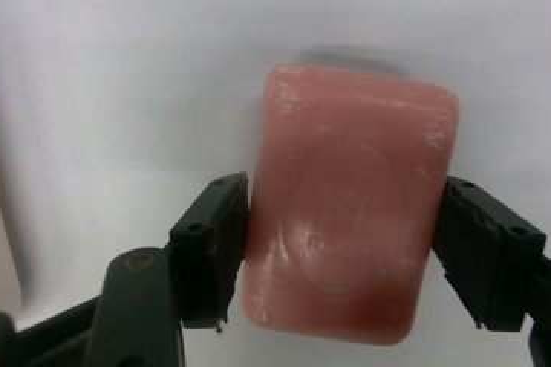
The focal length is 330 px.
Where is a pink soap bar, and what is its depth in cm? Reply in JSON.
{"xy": [358, 136], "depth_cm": 7.6}
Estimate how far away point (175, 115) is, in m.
0.114
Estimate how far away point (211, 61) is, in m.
0.111
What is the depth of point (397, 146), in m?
0.076
